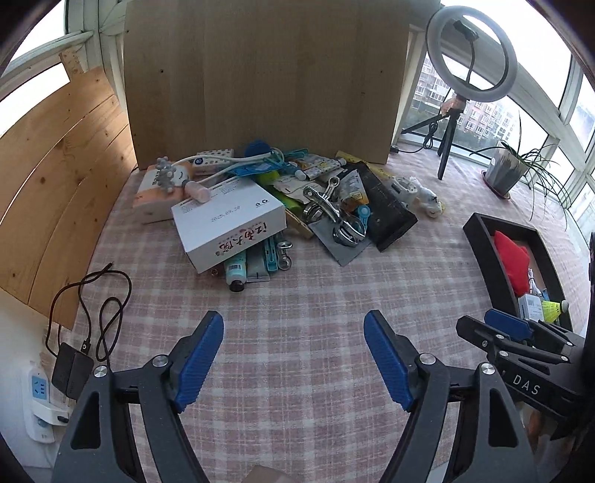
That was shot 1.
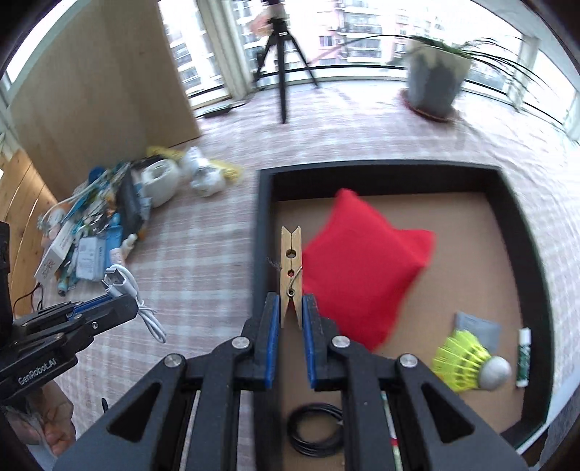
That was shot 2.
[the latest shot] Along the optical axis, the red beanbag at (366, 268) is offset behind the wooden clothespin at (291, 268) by 3 centimetres.
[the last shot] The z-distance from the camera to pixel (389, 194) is 24 centimetres.
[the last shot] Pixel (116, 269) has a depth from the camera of 12 centimetres.
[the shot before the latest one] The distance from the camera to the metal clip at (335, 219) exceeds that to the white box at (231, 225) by 7 centimetres.
